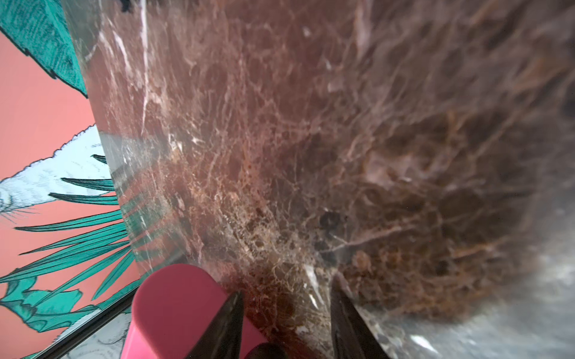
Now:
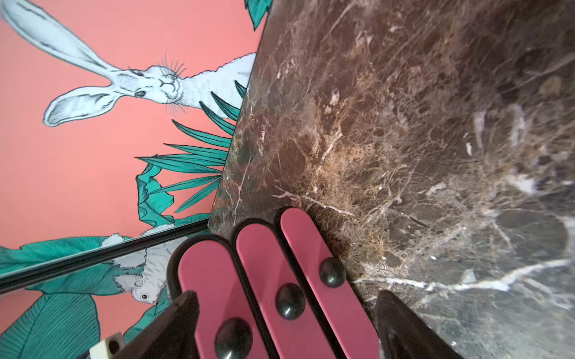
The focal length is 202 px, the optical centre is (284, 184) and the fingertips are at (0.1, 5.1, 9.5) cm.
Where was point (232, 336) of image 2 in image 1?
out of view
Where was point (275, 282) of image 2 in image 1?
out of view
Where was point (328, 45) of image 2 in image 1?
[149, 141]
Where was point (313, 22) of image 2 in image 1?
[124, 107]
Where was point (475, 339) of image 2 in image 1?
out of view
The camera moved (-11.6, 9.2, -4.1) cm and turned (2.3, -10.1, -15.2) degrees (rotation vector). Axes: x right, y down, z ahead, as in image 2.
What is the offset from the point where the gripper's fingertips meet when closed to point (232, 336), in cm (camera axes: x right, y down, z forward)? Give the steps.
Same point in image 1: out of view, so can't triangulate
Depth ≈ 16.1 cm
Right of the camera ≈ -4.2 cm
Down from the camera ≈ 11.4 cm
Offset = (right, down, depth) - fingertips = (-4.2, 11.4, 16.1) - (0.1, 5.1, 9.5) = (-4.3, 6.3, 6.6) cm
Would closing now pinch that exact spot? no
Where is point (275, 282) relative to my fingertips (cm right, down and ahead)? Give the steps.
Same point in image 1: out of view, so can't triangulate
Depth ≈ 21.6 cm
Right of the camera ≈ -1.0 cm
Down from the camera ≈ 9.8 cm
Offset = (right, down, depth) - fingertips = (-1.0, 9.8, 21.6) - (0.1, 5.1, 9.5) = (-1.1, 4.7, 12.1) cm
Would closing now pinch that exact spot? no
